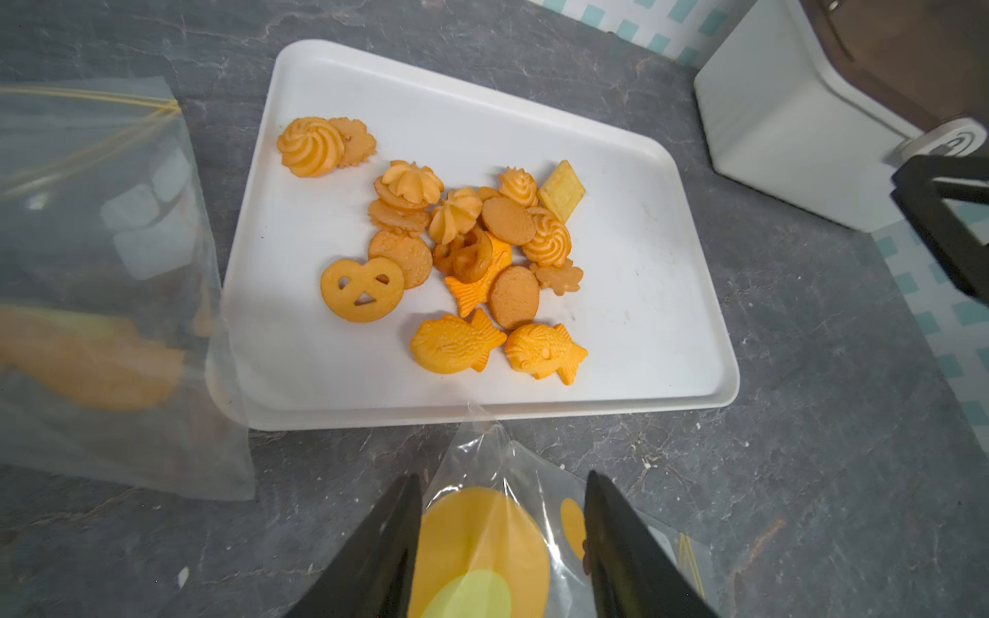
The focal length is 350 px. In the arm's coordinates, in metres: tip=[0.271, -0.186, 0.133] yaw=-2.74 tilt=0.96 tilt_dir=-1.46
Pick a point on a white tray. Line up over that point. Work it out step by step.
White tray: pixel (324, 372)
Spot straight below the gripper: (419, 483)
Error right in the picture ≈ -0.059 m
Error up in the picture ≈ 0.055 m
Picture right, in the arm's axes = (cos(yaw), sin(yaw)) = (cos(-2.74), sin(-2.74)) = (-0.920, -0.391)
Picture up, in the arm's axes = (-sin(yaw), cos(yaw)) = (0.391, -0.920)
Move = error right × picture right + error up × picture up = -0.059 × (-0.920, -0.391) + 0.055 × (0.391, -0.920) = (0.076, -0.028) m
Goal = tip + move = (0.271, -0.186) + (0.076, -0.028) = (0.347, -0.214) m
Length of the move = √(0.076² + (-0.028)²) = 0.081 m
Lined up before the move (within 0.02 m)? 0.081 ≥ 0.02, so no
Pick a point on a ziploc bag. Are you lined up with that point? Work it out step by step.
Ziploc bag: pixel (111, 325)
Spot straight below the gripper: (419, 483)
Error right in the picture ≈ -0.159 m
Error up in the picture ≈ 0.069 m
Picture right, in the arm's axes = (cos(yaw), sin(yaw)) = (cos(-2.74), sin(-2.74)) = (-0.920, -0.391)
Picture up, in the arm's axes = (-sin(yaw), cos(yaw)) = (0.391, -0.920)
Move = error right × picture right + error up × picture up = -0.159 × (-0.920, -0.391) + 0.069 × (0.391, -0.920) = (0.173, -0.001) m
Goal = tip + move = (0.271, -0.186) + (0.173, -0.001) = (0.444, -0.187) m
Length of the move = √(0.173² + (-0.001)²) = 0.173 m
Lined up (within 0.02 m)? 0.173 ≥ 0.02, so no
